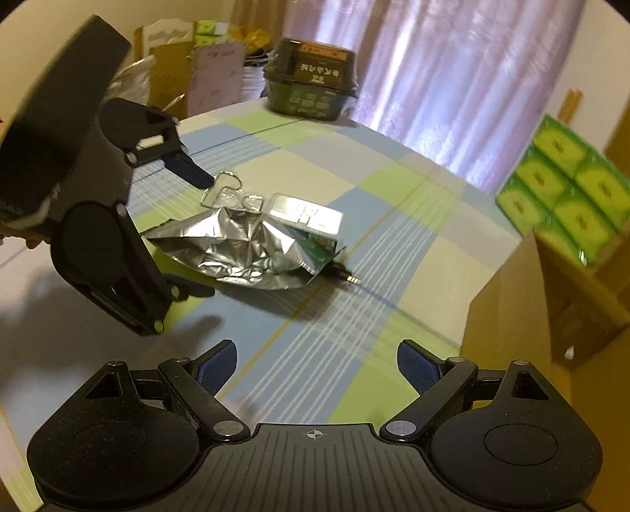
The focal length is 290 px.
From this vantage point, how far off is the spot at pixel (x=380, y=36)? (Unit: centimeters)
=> Close to 105.0 cm.
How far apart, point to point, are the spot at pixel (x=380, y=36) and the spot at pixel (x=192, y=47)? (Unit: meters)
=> Roughly 0.861 m in a straight line.
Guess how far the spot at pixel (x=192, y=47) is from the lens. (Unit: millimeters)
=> The spot at pixel (x=192, y=47) sits about 819 mm away.
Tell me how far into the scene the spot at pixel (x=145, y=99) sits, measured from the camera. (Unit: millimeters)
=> Roughly 869 mm from the viewpoint.
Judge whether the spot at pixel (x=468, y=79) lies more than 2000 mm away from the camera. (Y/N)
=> N.
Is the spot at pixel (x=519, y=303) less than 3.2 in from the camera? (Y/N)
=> N.
